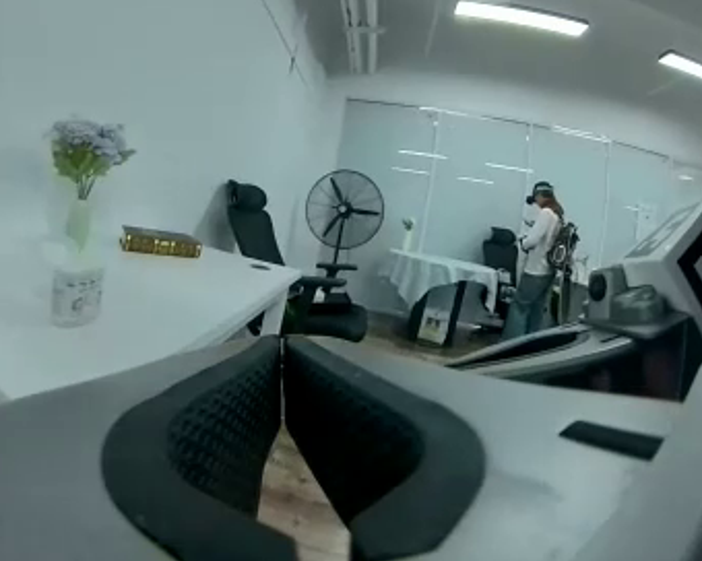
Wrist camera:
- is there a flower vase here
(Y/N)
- Y
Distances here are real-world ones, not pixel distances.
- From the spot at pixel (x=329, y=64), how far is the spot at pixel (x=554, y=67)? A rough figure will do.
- 3.0 metres
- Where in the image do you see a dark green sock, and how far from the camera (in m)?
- Dark green sock not found
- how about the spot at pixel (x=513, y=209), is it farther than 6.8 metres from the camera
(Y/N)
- N
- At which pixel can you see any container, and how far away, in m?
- (x=79, y=291), 0.3 metres
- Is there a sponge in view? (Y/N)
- N
